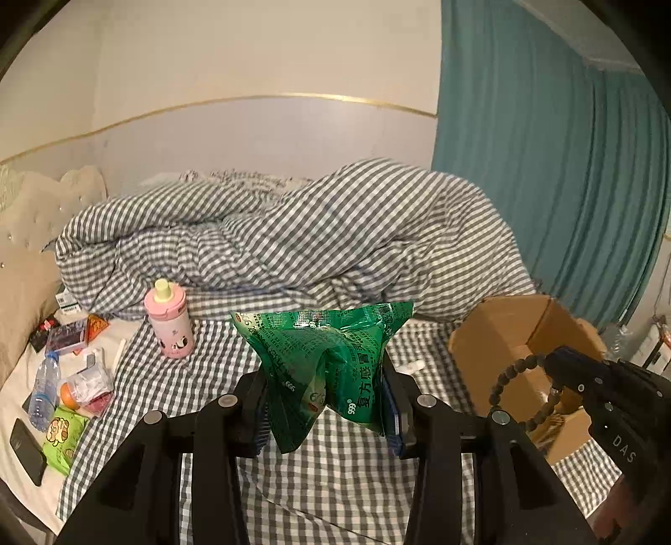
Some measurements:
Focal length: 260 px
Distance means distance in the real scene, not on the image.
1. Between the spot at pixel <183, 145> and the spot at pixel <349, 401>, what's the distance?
1.471 metres
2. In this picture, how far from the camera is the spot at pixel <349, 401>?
0.090 metres
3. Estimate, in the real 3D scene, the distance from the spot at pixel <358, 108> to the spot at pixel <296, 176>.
0.478 metres
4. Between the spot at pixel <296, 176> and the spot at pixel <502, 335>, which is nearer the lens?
the spot at pixel <502, 335>
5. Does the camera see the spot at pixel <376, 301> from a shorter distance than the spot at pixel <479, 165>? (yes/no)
yes
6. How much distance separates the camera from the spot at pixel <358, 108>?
1.051 metres
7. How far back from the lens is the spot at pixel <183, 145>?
1.067 metres
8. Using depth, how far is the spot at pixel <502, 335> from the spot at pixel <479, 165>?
1.401 metres
